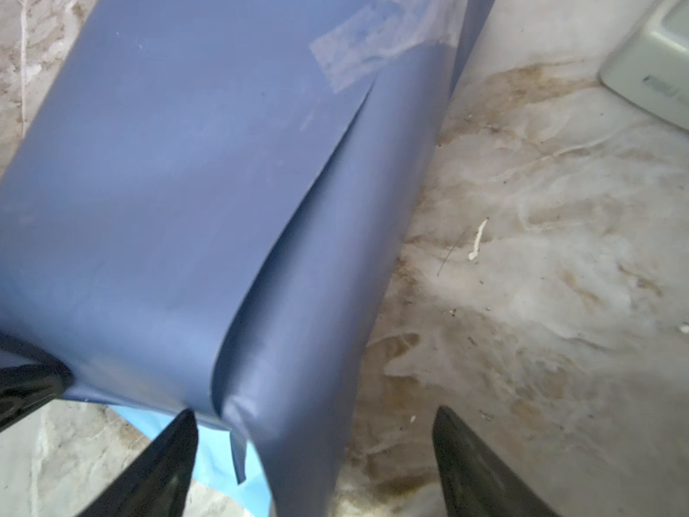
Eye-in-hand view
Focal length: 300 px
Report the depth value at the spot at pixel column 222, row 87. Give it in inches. ~3.5 in
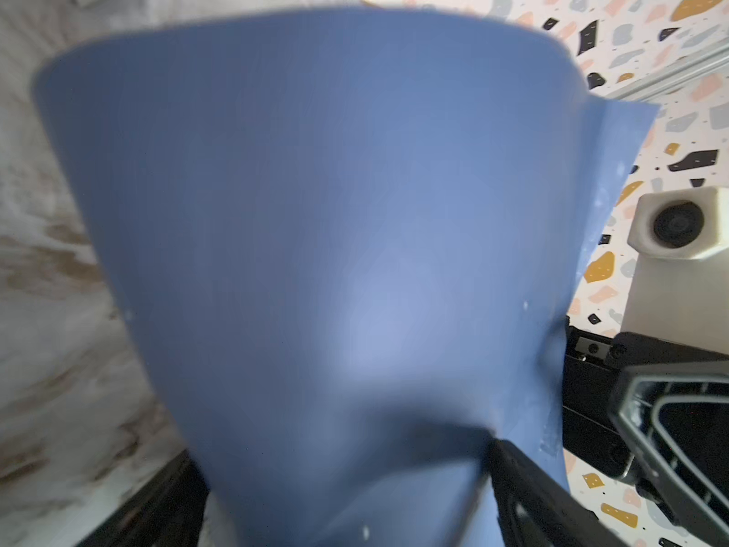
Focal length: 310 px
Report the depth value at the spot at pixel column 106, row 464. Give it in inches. ~4.0 in
